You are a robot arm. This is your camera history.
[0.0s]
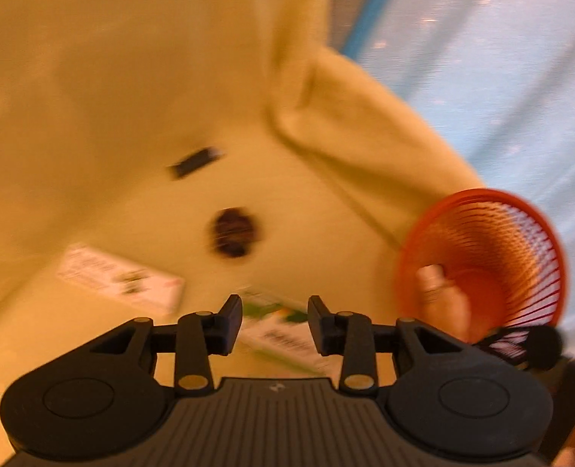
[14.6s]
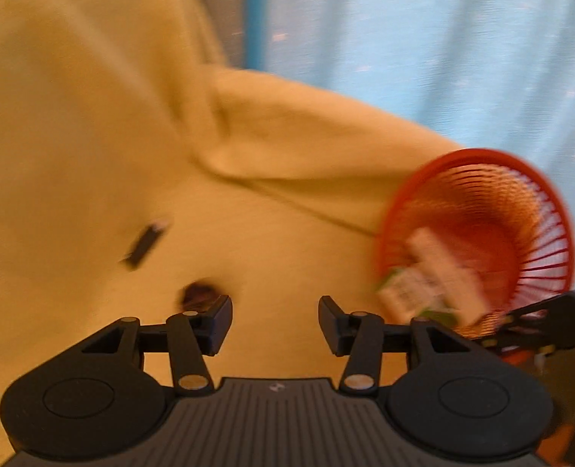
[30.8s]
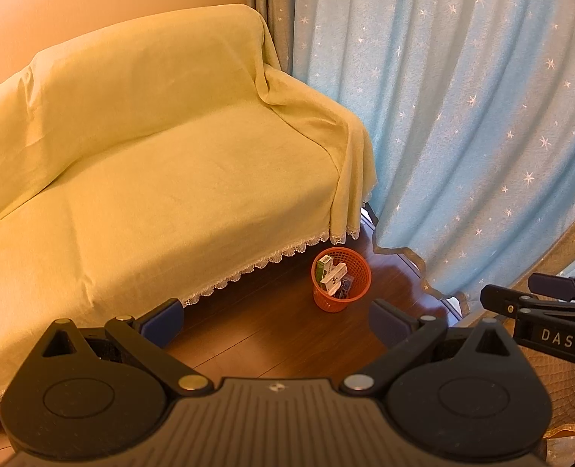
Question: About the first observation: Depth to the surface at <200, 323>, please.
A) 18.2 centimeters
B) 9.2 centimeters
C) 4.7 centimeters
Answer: B

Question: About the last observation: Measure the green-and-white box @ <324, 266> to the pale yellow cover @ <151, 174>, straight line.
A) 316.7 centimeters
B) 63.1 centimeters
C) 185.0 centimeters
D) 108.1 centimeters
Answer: B

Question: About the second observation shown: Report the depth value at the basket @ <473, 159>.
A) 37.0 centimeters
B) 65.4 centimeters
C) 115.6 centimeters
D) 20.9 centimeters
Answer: D

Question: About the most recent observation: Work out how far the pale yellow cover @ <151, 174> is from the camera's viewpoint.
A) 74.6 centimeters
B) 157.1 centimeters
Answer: A

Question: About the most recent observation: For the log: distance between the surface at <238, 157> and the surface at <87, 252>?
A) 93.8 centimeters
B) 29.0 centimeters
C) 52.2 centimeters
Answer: C

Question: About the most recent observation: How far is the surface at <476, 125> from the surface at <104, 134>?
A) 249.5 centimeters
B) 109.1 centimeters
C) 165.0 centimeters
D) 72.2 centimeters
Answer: B

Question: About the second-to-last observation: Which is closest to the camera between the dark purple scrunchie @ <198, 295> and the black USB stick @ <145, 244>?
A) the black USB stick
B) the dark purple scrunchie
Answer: B

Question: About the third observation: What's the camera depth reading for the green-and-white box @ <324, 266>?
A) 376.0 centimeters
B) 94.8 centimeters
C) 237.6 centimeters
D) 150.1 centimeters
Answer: B

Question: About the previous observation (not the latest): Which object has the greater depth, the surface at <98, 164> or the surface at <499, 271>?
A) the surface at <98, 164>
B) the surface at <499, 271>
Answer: B

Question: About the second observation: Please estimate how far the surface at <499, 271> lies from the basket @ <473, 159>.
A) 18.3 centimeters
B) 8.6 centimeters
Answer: A

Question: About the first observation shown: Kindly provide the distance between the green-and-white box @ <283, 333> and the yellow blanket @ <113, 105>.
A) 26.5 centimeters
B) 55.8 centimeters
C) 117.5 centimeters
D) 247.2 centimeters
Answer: A

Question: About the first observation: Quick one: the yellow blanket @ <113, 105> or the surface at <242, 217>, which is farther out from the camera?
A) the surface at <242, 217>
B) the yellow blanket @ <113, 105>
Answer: A

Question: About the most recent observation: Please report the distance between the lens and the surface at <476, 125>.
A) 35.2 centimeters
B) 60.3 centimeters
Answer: B

